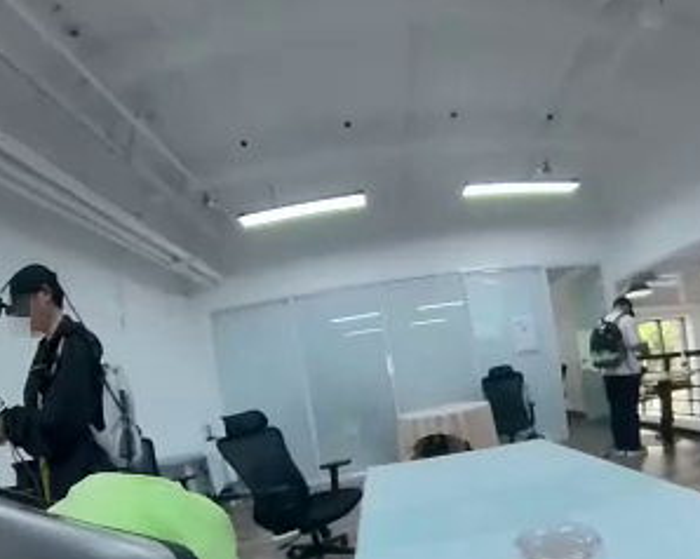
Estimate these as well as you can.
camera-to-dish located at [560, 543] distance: 1.4 feet
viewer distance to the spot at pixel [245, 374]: 13.6 feet
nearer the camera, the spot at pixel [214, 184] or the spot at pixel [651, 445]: the spot at pixel [651, 445]
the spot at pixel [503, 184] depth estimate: 10.9 feet
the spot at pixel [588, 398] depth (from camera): 13.9 feet
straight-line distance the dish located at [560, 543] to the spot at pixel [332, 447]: 12.1 feet
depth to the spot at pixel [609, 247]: 13.7 feet
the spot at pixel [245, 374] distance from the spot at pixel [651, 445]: 15.2 feet
